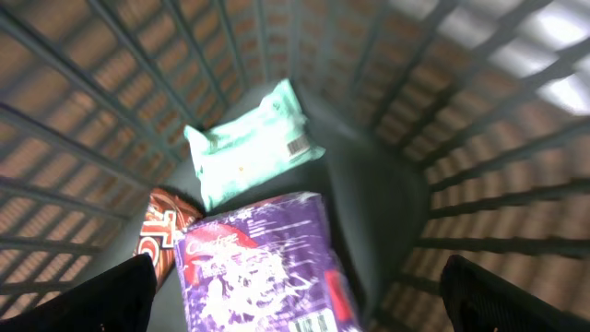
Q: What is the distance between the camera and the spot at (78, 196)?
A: 217 mm
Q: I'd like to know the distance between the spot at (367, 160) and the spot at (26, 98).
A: 266 mm
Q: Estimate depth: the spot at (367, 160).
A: 310 mm
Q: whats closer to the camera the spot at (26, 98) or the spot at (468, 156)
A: The spot at (26, 98)
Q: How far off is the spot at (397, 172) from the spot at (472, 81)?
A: 128 mm
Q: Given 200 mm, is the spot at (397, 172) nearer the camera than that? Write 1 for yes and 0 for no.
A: 0
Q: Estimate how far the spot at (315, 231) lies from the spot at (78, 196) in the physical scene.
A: 178 mm
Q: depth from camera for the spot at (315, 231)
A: 236 mm
